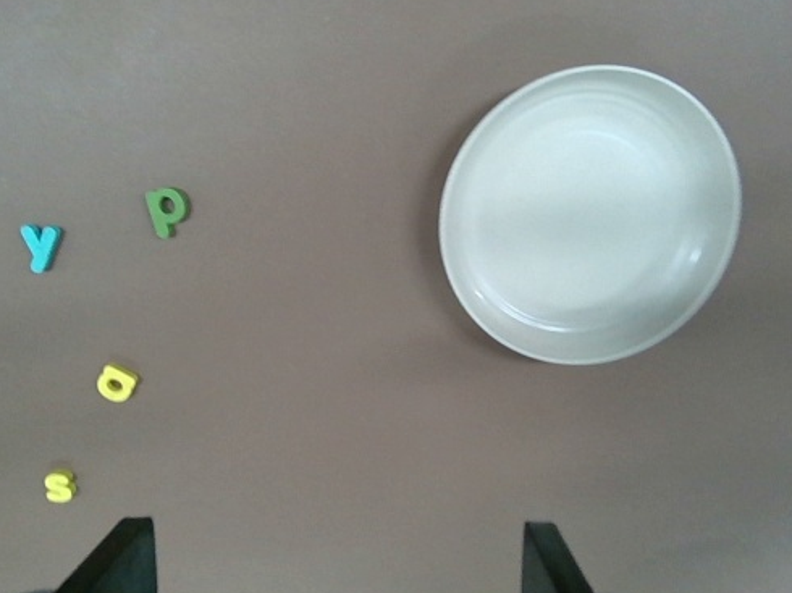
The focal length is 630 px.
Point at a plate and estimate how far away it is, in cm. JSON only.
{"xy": [592, 207], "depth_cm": 42.7}
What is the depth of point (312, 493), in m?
0.50
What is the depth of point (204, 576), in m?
0.52
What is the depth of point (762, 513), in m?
0.51
